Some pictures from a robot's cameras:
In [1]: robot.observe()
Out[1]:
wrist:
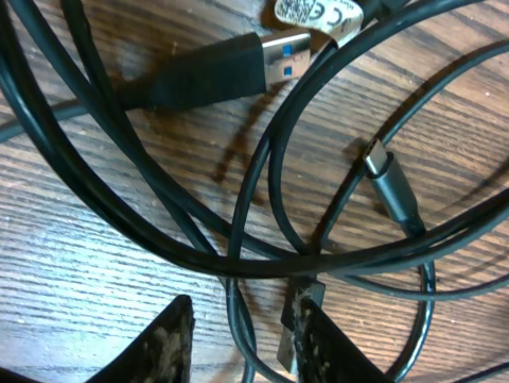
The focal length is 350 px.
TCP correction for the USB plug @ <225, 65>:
left by 0.005 m / up by 0.063 m
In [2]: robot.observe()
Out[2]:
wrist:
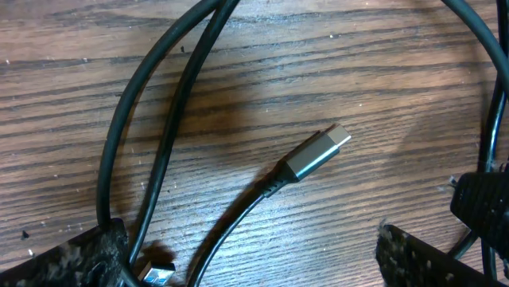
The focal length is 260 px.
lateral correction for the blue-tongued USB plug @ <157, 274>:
left by 0.041 m
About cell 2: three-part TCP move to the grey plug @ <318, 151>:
right by 0.026 m / up by 0.023 m / forward by 0.022 m
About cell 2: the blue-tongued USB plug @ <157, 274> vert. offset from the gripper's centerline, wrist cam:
down by 0.026 m
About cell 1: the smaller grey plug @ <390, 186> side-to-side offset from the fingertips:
right by 0.044 m
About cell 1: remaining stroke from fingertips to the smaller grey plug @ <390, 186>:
0.024 m
